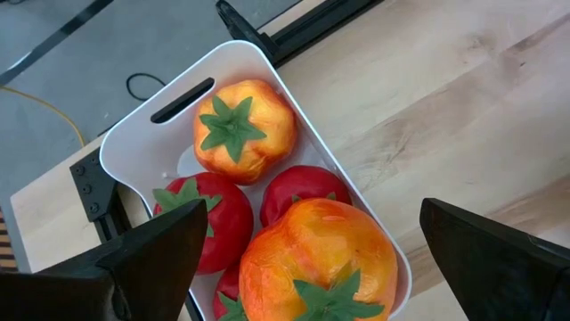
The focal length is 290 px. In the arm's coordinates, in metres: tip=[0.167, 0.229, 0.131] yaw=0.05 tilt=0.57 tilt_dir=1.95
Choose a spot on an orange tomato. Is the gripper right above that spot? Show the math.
Orange tomato: pixel (325, 239)
Spot straight below the gripper: (322, 215)
Offset right in the image ≈ 0.002 m
Offset up in the image ≈ -0.011 m
Image right, in the arm's axes = (cos(yaw), sin(yaw)) = (cos(0.05), sin(0.05)) = (0.999, 0.050)
Image up, in the arm's axes = (-sin(yaw), cos(yaw)) = (-0.050, 0.999)
Move = offset right · image right + offset up · image up = 0.002 · (0.999, 0.050) + (-0.011) · (-0.050, 0.999) = (0.003, -0.011) m
New position = tip + move = (0.167, 0.229) + (0.003, -0.011) = (0.170, 0.218) m
Length of the move = √(0.003² + (-0.011)²) = 0.011 m
Lined up (within 0.02 m)? 0.011 < 0.02, so yes
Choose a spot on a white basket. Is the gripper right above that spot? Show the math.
White basket: pixel (147, 151)
Spot straight below the gripper: (322, 215)
Offset right in the image ≈ -0.144 m
Offset up in the image ≈ 0.052 m
Image right, in the arm's axes = (cos(yaw), sin(yaw)) = (cos(0.05), sin(0.05)) = (0.999, 0.050)
Image up, in the arm's axes = (-sin(yaw), cos(yaw)) = (-0.050, 0.999)
Move = offset right · image right + offset up · image up = -0.144 · (0.999, 0.050) + 0.052 · (-0.050, 0.999) = (-0.146, 0.045) m
New position = tip + move = (0.167, 0.229) + (-0.146, 0.045) = (0.021, 0.274) m
Length of the move = √((-0.146)² + 0.045²) = 0.153 m
Lined up (within 0.02 m)? 0.153 ≥ 0.02, so no
